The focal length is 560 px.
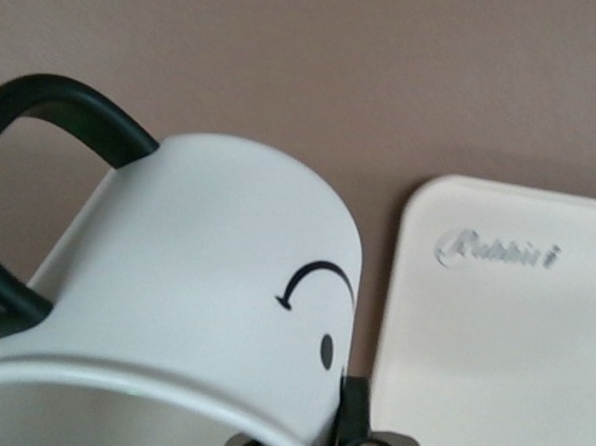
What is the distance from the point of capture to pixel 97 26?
1.133ft

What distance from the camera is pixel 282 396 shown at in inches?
4.62

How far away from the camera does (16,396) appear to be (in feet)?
0.496

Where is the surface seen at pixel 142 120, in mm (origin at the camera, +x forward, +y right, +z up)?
(354, -95, 63)

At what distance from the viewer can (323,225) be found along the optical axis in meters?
0.149

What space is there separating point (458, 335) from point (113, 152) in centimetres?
29.5

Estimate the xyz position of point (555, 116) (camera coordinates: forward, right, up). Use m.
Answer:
(0.354, 0.173, 0.072)

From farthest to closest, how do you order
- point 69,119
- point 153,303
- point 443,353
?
point 443,353, point 69,119, point 153,303

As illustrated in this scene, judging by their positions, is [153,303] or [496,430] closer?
[153,303]

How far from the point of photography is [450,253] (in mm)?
366

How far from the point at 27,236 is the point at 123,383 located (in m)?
0.295

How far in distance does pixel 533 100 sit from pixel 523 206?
0.071 m

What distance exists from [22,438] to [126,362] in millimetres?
71

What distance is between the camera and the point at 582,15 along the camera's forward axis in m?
0.343

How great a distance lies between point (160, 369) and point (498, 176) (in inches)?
12.05

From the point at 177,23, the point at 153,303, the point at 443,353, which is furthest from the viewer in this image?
the point at 443,353

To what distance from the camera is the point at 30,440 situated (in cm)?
15.8

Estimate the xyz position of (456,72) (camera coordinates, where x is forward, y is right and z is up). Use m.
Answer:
(0.350, 0.103, 0.098)

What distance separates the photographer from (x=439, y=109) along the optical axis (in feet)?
1.159

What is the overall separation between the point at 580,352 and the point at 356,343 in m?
0.164

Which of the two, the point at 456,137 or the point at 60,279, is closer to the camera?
the point at 60,279

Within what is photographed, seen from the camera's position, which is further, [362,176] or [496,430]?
[496,430]

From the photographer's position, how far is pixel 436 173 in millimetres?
361
